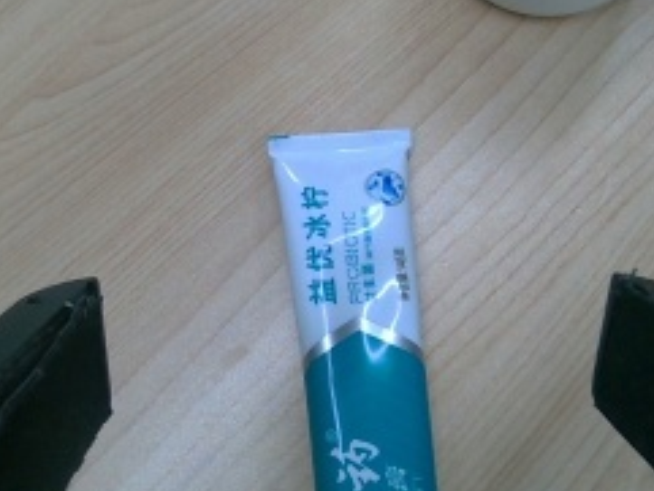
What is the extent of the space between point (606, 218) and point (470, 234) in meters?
0.041

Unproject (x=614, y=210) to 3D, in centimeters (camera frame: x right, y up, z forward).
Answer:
(8.9, 1.1, 18.8)

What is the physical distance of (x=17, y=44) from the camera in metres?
0.223

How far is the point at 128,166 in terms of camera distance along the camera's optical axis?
205mm

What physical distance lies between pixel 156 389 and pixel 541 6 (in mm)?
177

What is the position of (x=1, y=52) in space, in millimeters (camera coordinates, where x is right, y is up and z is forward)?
(-126, 74, 222)

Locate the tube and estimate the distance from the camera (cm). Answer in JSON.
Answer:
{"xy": [364, 394], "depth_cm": 15.8}

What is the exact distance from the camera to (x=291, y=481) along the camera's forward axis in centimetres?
17.4

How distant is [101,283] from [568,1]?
0.179m

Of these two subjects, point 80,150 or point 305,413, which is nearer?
point 305,413

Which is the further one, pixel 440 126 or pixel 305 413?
pixel 440 126

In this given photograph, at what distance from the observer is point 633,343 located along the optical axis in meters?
0.091

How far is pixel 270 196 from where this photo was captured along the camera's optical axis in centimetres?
19.8

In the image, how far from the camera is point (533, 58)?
0.205 m

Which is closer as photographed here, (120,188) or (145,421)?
(145,421)

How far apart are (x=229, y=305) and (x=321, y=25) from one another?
10.5 cm

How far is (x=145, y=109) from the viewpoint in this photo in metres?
0.211

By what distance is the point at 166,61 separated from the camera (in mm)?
215
